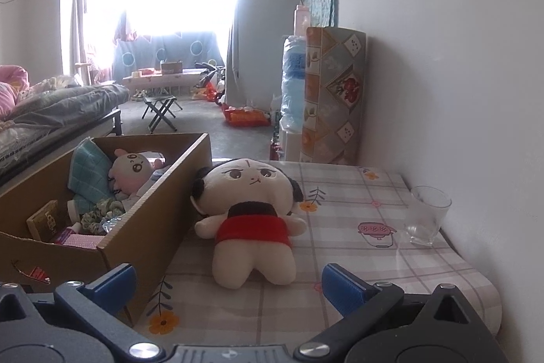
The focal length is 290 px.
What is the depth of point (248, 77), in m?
2.498
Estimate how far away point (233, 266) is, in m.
0.328
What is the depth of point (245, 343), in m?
0.256
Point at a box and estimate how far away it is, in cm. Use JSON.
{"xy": [146, 241], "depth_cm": 31.2}
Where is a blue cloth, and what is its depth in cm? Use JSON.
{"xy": [90, 165], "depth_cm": 52.9}
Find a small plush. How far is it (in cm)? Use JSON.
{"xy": [246, 199], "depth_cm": 36.9}
